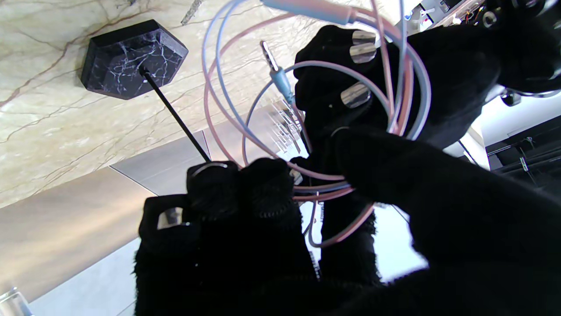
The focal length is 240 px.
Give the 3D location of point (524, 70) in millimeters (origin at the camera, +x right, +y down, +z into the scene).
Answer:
(139, -49, 133)

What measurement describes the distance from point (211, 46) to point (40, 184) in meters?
0.300

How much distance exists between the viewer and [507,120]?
323.2cm

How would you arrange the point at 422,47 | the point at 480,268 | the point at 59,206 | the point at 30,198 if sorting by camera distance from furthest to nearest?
the point at 59,206, the point at 30,198, the point at 422,47, the point at 480,268

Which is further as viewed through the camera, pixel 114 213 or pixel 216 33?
pixel 114 213

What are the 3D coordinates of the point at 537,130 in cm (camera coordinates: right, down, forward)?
(356.0, -37.8, 323.7)

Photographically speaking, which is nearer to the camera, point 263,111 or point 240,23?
point 240,23

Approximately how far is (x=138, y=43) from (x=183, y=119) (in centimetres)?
22.5

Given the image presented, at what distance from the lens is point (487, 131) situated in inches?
132.69

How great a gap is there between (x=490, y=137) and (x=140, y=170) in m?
4.503

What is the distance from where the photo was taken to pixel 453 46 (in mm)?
135

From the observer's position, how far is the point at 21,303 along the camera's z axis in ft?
1.007

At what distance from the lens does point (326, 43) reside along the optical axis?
14.1 cm

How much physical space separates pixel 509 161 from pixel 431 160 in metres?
4.625

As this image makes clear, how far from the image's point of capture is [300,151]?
0.848 metres

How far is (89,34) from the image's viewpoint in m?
0.180

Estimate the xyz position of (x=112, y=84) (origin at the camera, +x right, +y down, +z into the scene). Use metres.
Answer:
(-0.156, -0.068, 0.220)

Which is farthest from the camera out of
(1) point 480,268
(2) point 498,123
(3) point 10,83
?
(2) point 498,123

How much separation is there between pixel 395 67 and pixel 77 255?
1.576 ft

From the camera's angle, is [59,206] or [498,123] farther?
[498,123]

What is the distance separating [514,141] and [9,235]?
15.914 ft

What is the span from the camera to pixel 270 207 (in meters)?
0.092

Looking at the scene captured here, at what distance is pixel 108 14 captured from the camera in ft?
0.578
